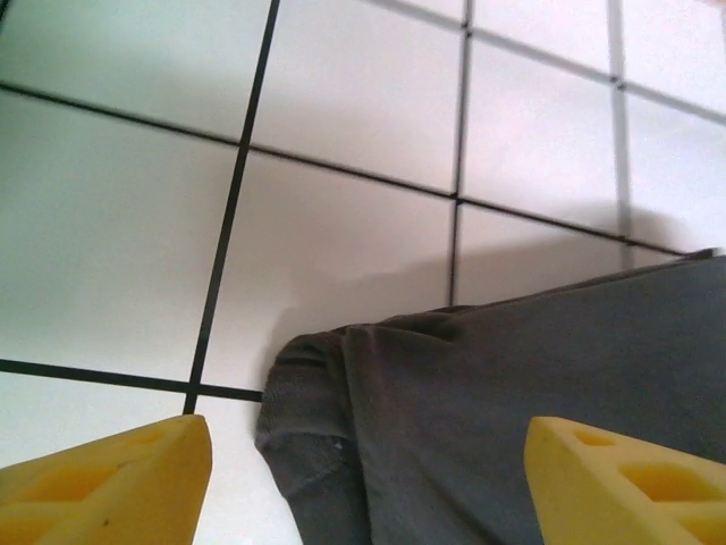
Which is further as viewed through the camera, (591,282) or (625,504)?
(591,282)

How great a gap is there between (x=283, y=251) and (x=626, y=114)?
21.8 cm

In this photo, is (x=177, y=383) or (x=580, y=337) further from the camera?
(x=580, y=337)

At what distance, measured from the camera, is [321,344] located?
171 mm

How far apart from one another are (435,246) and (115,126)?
14.1 cm

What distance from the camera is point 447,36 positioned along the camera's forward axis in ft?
0.768

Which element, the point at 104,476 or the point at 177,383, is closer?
the point at 104,476

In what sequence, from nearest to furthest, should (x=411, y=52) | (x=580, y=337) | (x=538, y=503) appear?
(x=538, y=503) → (x=580, y=337) → (x=411, y=52)

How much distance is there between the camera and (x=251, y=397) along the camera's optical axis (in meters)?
0.166

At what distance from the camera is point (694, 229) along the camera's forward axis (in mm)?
252

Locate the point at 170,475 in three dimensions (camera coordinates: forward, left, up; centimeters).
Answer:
(7.7, 3.3, -3.4)

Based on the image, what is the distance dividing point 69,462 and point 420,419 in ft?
0.413

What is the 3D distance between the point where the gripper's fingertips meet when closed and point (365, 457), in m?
0.077

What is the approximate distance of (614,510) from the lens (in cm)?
6.3

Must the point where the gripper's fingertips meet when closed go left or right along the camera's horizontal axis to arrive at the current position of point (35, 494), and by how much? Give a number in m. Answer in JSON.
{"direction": "left", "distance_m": 0.048}

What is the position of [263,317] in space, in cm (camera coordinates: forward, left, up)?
(17.5, 3.8, -1.6)

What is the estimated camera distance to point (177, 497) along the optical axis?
0.079 m

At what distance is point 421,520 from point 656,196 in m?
0.214

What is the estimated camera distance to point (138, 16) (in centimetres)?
18.9

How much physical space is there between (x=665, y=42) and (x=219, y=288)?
312 mm

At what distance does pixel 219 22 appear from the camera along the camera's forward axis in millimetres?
199

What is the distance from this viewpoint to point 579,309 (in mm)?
198

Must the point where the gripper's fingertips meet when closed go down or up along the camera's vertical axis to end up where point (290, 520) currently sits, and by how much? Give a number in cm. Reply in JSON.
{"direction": "down", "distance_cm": 5.4}

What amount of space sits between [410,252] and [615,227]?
120mm

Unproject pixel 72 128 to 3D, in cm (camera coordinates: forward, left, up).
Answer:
(17.1, 11.1, 5.6)

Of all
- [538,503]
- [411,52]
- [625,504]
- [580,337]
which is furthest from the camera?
[411,52]

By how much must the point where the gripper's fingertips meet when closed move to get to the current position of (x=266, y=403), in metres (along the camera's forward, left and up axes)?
(0.071, 0.036, -0.013)
